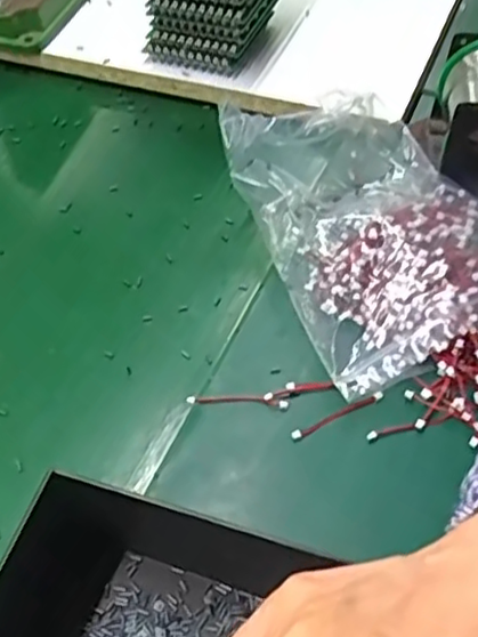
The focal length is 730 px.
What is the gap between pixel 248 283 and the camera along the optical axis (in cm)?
48.5

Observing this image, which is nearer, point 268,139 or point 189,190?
point 268,139

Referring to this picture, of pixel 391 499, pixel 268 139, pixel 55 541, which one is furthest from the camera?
pixel 268 139

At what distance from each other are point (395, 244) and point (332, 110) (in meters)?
0.114

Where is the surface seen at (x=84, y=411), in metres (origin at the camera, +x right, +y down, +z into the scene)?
(-0.091, 0.055, 0.427)

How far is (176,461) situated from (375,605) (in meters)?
0.201

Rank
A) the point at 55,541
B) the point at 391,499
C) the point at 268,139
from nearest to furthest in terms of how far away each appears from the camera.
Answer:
the point at 55,541 < the point at 391,499 < the point at 268,139

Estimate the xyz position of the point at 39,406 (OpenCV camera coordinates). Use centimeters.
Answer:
(-11.9, 5.3, 43.1)

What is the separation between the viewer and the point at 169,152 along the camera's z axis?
56.2 centimetres

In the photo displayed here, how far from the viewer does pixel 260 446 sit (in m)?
0.402

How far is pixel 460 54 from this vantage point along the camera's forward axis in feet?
1.603

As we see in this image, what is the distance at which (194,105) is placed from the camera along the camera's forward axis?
23.21 inches

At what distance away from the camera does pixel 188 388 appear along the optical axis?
43.2 cm

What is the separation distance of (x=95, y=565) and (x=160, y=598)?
3.6 cm

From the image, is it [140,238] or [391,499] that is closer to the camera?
[391,499]

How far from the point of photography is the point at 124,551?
0.359 metres

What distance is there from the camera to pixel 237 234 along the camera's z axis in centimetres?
51.1

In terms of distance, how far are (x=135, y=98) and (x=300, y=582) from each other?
1.553 ft

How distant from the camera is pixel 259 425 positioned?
41.0cm

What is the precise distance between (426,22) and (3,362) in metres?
0.469

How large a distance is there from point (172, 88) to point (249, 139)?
0.545 ft

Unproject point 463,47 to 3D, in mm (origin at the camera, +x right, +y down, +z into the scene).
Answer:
(146, -176, 484)

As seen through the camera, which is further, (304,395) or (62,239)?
(62,239)
